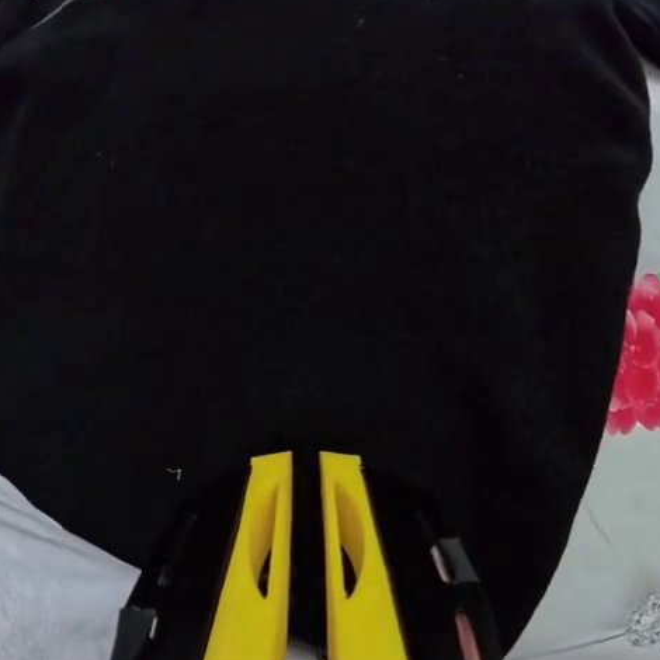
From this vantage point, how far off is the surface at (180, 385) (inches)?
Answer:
8.6 in
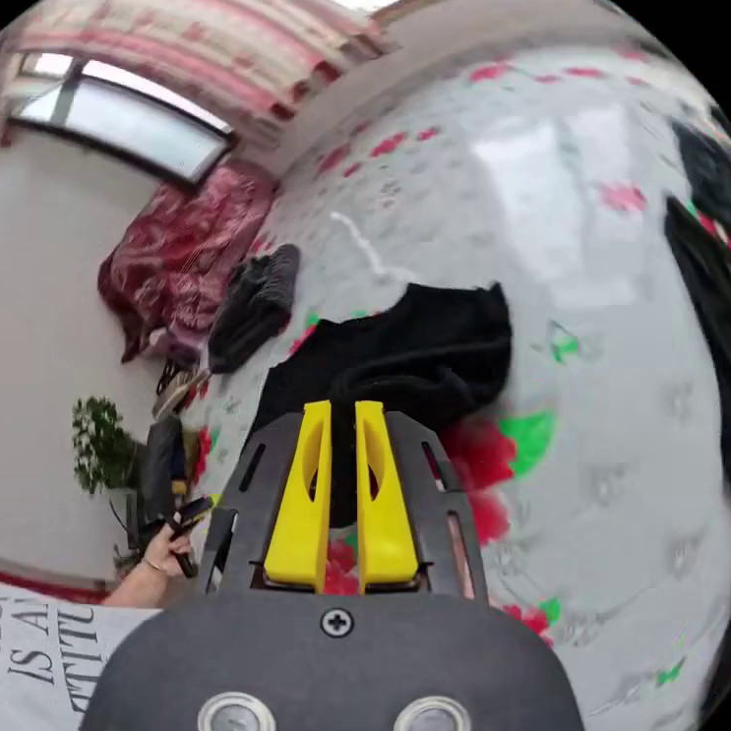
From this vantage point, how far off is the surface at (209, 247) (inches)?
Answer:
54.7 in
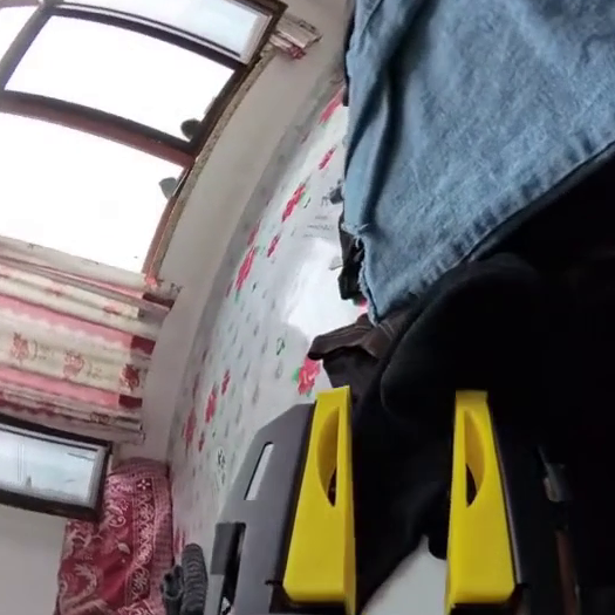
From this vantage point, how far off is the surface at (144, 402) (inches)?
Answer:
83.0 in
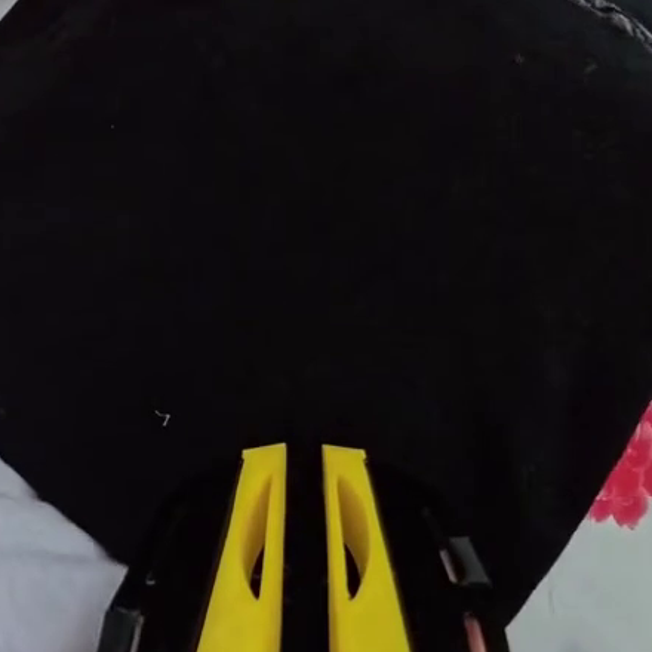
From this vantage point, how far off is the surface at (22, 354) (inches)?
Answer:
8.4 in
